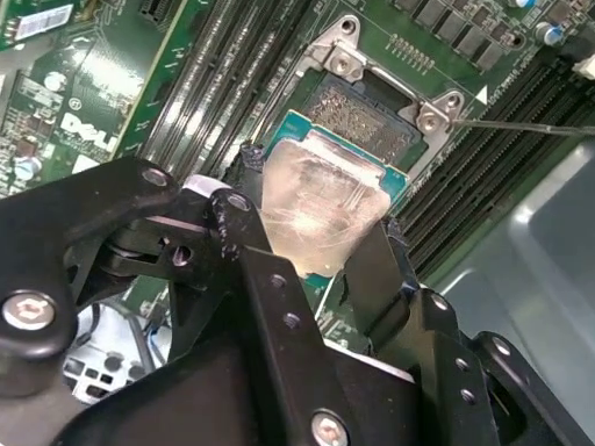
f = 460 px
I want the one farther from the camera, pixel x=226, y=165 or pixel x=294, y=343. pixel x=226, y=165
Let me know the depth of pixel x=453, y=288. (in m) Digits only. 0.245
Which is nearer to us in this shot, pixel x=366, y=167 or pixel x=352, y=73? pixel x=366, y=167
What's the depth of pixel x=66, y=301 in this frame, in m? Digits only. 0.064
is the camera less than 0.1 m away from pixel x=463, y=167 no
